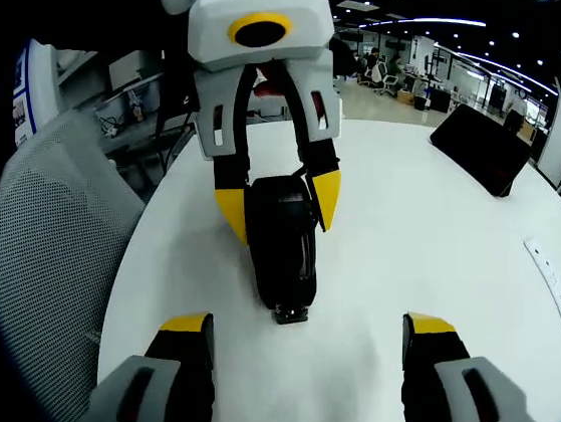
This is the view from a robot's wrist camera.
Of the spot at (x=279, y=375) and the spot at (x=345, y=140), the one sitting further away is the spot at (x=345, y=140).
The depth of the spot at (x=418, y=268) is 175 mm.
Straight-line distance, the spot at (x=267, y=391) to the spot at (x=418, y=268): 178 mm.
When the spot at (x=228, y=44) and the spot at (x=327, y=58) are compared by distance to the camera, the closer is the spot at (x=228, y=44).
